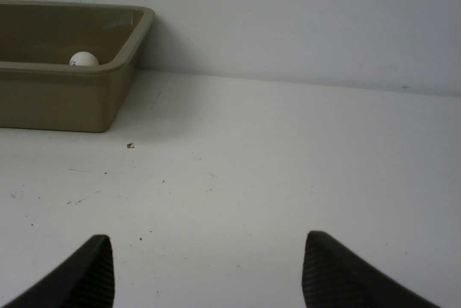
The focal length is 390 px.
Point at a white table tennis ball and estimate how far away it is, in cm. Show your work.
Position in the image: (84, 59)
Edge pixels: (71, 58), (96, 58)
Size in the image = 96 - 71 = 25 px
Real size ≈ 3.4 cm
Depth = focal length × real size / size in the image = 390 × 3.4 / 25 = 53.0 cm
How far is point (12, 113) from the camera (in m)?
0.433
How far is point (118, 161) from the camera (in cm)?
40.5
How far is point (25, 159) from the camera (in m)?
0.406
